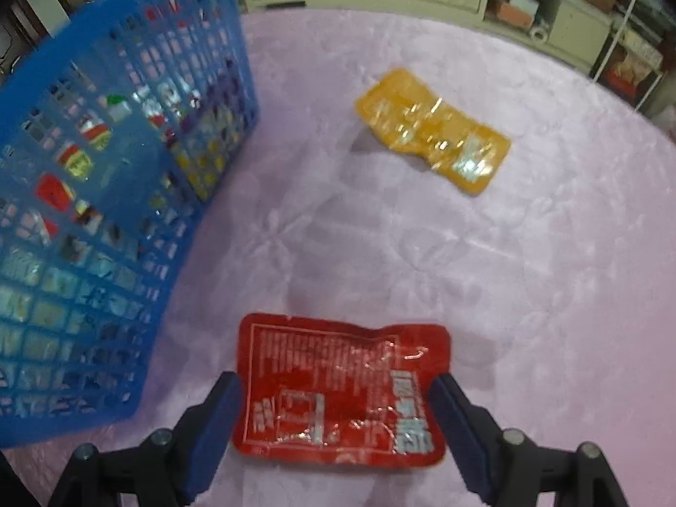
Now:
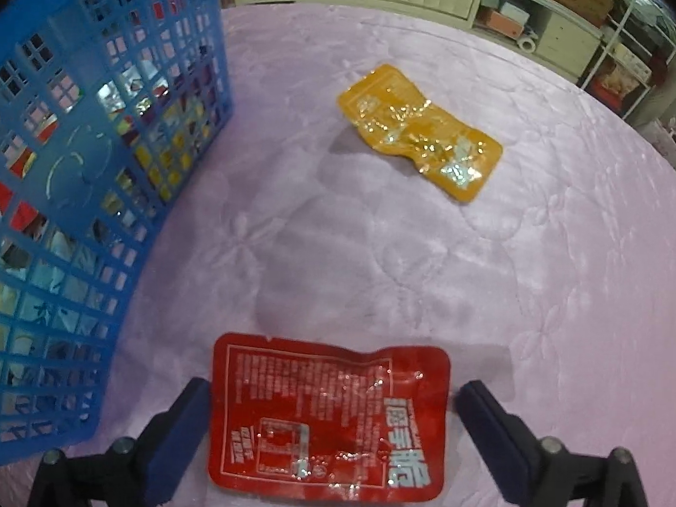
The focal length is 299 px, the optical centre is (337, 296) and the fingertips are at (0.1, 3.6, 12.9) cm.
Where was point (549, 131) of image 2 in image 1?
[556, 124]
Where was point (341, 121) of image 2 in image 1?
[359, 123]
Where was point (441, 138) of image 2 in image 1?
[451, 136]
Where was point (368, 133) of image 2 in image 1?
[384, 134]
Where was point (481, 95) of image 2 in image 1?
[489, 92]
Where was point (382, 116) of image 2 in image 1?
[396, 117]
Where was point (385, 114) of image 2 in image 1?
[399, 116]
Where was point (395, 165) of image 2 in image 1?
[409, 163]
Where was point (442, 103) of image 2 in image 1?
[452, 102]
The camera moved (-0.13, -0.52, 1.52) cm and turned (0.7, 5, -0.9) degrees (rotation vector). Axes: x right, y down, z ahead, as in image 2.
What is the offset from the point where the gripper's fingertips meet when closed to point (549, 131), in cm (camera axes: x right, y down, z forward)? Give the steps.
Match in image 1: (556, 124)
Lens distortion: too large to triangulate
Depth by eye ~ 15.3 cm
Right of the camera ~ 15.6 cm
Down from the camera ~ -12.2 cm
From the fingertips = (right, down, depth) - fingertips = (15.6, -12.2, 15.3) - (0.1, 3.6, 12.9) = (15.5, -15.8, 2.4) cm
Would the fingertips close on that exact spot? no
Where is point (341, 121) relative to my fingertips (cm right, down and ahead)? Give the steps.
Match in image 1: (359, 123)
Lens distortion: too large to triangulate
Depth by eye ~ 14.2 cm
Right of the camera ~ 0.2 cm
Down from the camera ~ -9.5 cm
From the fingertips = (right, down, depth) - fingertips = (0.2, -9.5, 14.2) - (0.1, 3.6, 12.9) = (0.1, -13.1, 1.3) cm
Would the fingertips close on that exact spot? no
